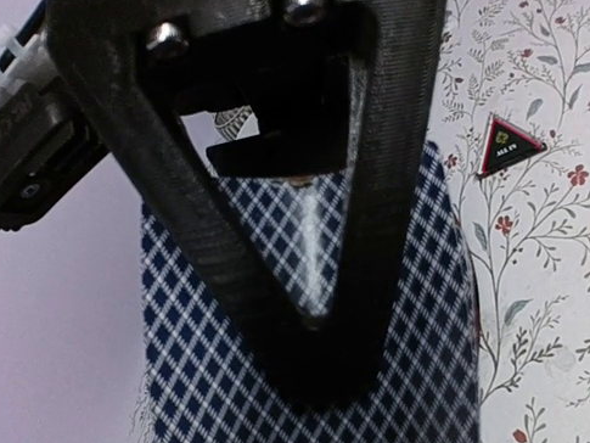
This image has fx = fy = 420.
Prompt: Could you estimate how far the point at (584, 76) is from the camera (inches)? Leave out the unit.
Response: 11.5

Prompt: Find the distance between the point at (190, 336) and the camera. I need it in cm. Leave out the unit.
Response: 6.5

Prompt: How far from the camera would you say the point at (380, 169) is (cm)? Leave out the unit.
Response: 5.8

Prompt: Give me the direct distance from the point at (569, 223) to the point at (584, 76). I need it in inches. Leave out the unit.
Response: 5.7

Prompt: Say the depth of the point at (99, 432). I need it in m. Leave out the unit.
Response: 0.530

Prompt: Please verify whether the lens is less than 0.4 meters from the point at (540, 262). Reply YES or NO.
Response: YES

